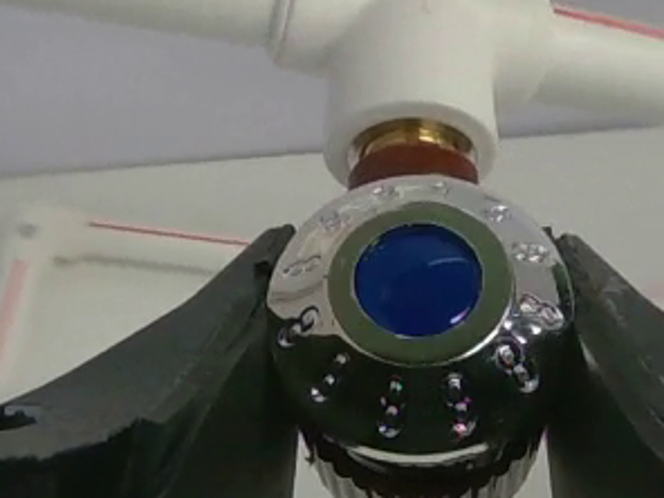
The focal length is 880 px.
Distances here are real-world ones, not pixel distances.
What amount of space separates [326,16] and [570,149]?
62.1cm

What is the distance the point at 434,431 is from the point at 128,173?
560mm

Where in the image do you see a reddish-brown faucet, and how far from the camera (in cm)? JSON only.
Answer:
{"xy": [420, 326], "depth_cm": 11.1}

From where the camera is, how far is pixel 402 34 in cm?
18.6

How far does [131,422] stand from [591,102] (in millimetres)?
167

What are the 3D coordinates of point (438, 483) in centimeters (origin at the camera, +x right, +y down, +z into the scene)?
(1.3, 2.9, 11.1)

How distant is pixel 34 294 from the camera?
0.57m

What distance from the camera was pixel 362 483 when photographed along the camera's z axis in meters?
0.11

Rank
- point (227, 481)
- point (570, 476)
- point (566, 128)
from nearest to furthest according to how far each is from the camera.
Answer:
point (227, 481) < point (570, 476) < point (566, 128)

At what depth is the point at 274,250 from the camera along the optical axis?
0.13m

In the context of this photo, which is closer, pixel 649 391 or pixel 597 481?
pixel 649 391

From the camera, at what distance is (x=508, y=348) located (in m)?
0.11

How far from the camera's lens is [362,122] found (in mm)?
191

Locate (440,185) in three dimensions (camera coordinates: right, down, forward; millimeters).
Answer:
(15, -9, 123)

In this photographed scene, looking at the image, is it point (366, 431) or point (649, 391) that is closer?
point (649, 391)

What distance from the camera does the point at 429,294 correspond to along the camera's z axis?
0.11 meters

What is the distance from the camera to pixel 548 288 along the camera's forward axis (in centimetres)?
11.3

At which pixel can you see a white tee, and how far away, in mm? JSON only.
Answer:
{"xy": [413, 48], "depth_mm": 184}

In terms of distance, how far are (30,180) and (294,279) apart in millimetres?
537
